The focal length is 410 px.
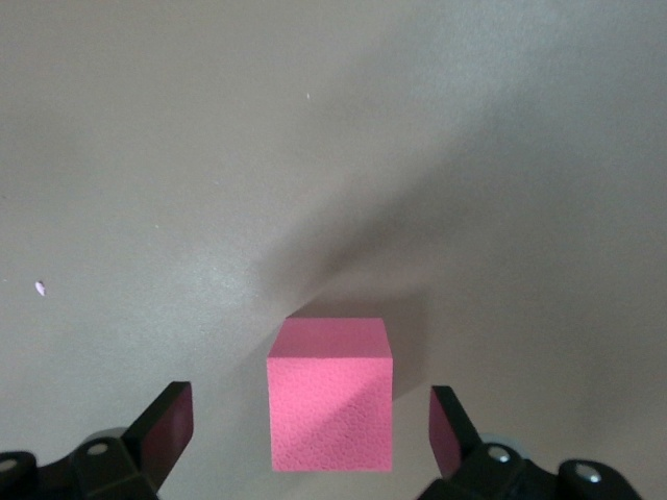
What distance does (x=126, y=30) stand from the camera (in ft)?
0.737

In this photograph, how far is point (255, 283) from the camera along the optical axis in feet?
0.806

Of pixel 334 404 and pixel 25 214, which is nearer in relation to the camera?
pixel 334 404

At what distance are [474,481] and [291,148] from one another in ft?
0.626

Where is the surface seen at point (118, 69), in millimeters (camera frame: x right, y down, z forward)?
(-124, -105, 228)

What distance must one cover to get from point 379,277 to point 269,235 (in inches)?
2.79

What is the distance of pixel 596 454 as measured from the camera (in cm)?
26.2

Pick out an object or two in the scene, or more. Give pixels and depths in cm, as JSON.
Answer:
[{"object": "pinkish-red block", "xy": [330, 396], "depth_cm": 19.3}]

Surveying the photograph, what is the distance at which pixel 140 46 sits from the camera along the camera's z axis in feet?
0.741

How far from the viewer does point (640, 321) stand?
24.9 centimetres

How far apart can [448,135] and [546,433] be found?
200 millimetres

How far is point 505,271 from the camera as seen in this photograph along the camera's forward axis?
0.244m

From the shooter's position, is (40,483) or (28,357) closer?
(40,483)

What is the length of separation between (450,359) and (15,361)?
0.274 metres

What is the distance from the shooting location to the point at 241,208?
0.239m

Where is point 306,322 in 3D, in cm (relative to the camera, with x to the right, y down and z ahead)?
(-1.8, 4.1, 24.2)

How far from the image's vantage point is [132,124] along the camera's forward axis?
232mm

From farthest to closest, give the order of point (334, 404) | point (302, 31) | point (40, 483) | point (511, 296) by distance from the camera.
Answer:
point (511, 296) → point (302, 31) → point (334, 404) → point (40, 483)
